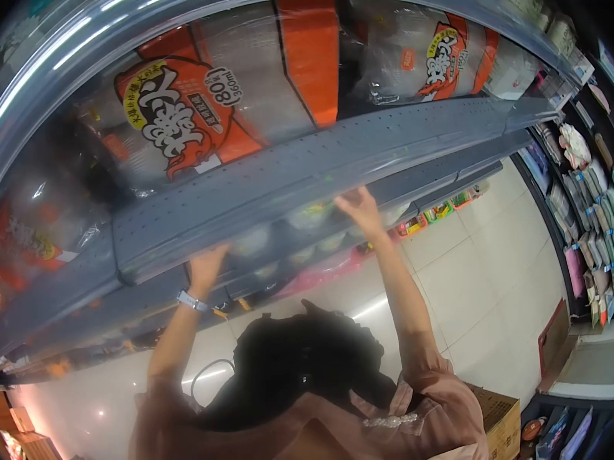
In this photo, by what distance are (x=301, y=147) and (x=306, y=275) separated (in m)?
0.879

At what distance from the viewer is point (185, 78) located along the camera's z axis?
0.590 feet

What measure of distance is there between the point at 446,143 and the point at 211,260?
496mm

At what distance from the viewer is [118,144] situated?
7.90 inches

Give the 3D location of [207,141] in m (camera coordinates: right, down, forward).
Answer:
(-0.119, -0.109, 0.256)

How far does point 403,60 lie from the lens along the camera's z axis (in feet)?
0.890

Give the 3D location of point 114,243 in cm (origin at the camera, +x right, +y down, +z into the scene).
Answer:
(-30.4, 1.8, 28.2)

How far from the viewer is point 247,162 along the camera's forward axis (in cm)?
33.0

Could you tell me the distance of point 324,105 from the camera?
283 millimetres

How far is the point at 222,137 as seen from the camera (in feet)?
0.850

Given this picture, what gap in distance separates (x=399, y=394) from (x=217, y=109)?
37.5 cm

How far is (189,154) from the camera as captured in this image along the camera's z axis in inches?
10.15

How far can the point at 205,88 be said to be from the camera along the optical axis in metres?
0.200

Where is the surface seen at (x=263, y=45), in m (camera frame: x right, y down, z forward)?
(-0.043, -0.198, 0.191)

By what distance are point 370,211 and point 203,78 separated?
380 millimetres

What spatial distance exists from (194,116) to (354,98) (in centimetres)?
27.5

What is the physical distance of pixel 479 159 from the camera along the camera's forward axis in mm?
776
